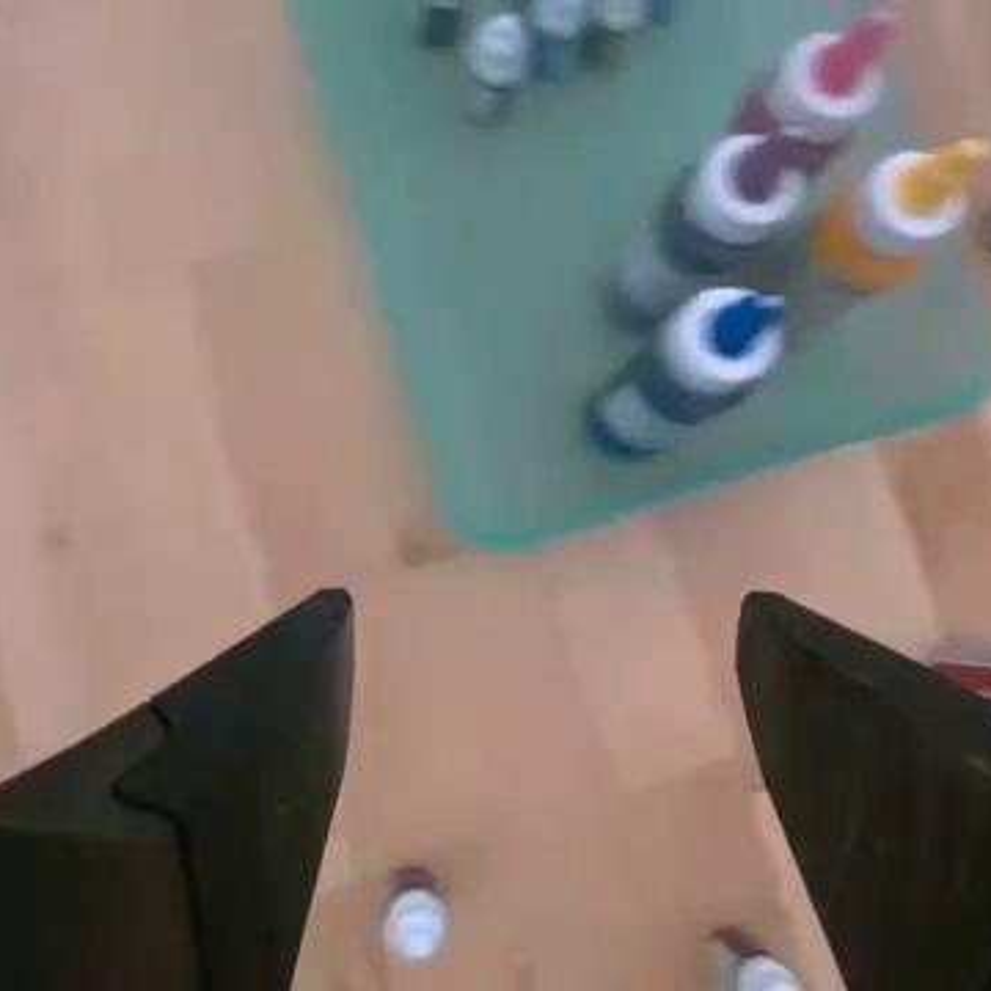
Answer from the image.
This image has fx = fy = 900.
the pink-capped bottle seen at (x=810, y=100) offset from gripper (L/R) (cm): right by 8.4
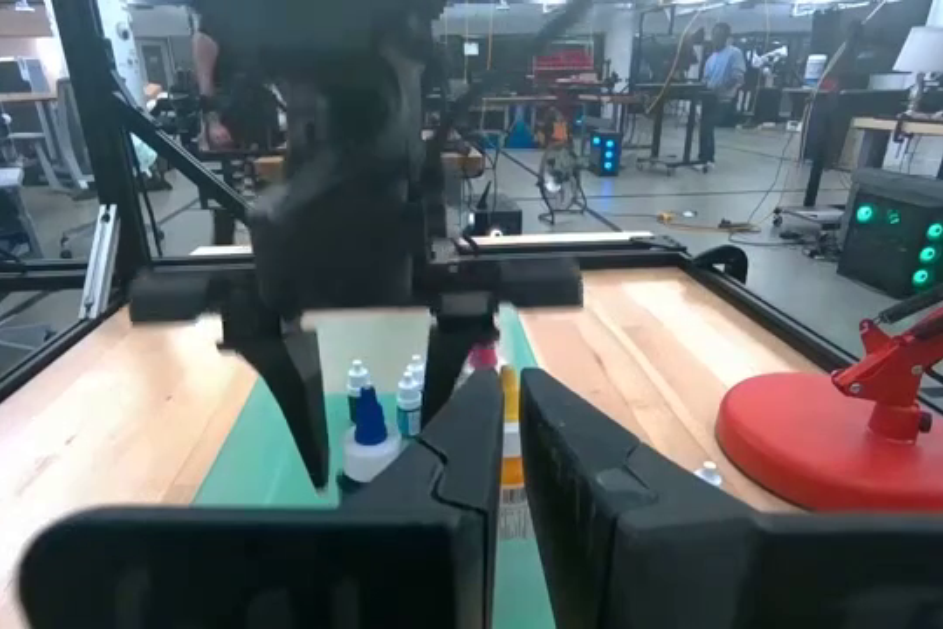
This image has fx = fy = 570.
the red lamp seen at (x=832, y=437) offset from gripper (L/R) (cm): right by 23.5
